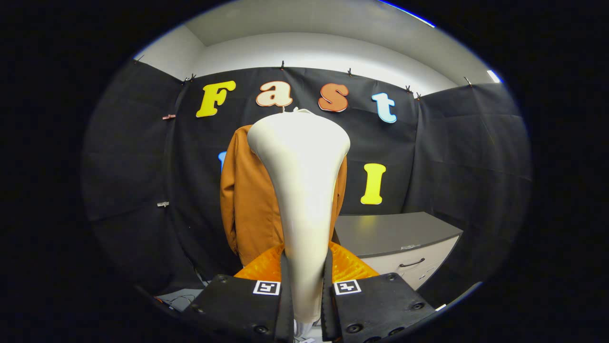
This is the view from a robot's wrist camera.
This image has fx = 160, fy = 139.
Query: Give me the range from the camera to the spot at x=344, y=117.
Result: roughly 92.5 centimetres
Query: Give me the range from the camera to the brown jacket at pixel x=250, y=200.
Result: roughly 50.1 centimetres
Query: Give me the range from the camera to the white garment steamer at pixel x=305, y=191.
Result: roughly 10.3 centimetres
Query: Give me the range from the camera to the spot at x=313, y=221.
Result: roughly 10.2 centimetres
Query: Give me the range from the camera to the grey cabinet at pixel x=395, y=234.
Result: roughly 45.8 centimetres
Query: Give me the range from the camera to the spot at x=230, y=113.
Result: roughly 82.5 centimetres
